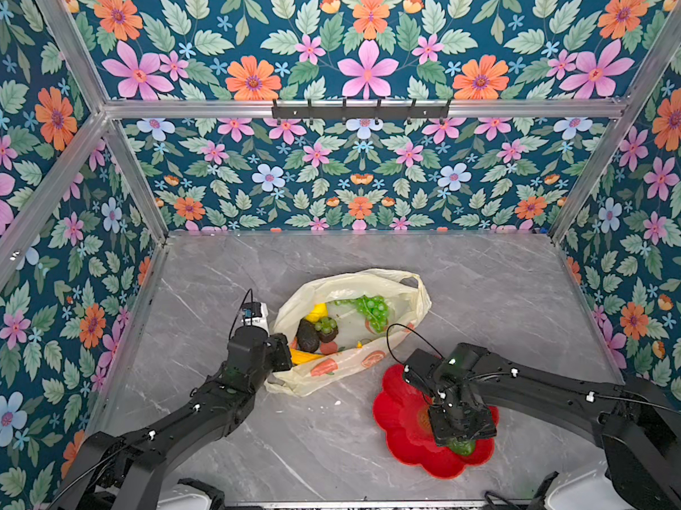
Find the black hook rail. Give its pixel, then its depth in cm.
(345, 112), 93.9 cm
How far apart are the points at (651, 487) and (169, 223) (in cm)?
122.8
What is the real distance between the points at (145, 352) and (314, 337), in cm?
40.8
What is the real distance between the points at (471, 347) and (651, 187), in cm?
62.9
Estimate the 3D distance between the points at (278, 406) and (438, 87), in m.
0.79
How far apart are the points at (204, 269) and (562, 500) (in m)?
0.95
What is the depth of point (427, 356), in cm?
70.9
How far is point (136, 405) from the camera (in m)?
0.92
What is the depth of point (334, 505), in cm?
78.9
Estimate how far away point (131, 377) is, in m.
0.95
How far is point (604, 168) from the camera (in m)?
1.06
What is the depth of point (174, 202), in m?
1.19
